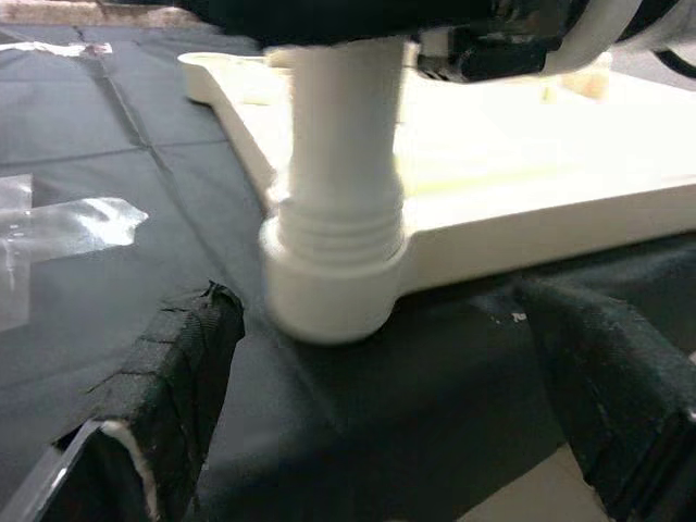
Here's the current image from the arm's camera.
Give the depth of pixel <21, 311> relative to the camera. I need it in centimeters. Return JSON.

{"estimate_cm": 17.9}

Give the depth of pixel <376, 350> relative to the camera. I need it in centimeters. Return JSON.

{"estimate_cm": 17.4}

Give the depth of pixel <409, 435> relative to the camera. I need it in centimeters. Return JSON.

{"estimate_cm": 16.1}

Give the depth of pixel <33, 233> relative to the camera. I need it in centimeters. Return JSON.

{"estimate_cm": 22.3}

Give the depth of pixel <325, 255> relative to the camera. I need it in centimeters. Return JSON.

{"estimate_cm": 14.6}

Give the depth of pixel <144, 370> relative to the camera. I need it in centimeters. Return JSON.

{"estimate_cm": 6.6}

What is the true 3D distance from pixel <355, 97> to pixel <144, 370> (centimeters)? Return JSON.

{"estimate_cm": 8.6}

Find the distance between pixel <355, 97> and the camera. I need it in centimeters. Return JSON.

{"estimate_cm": 11.8}

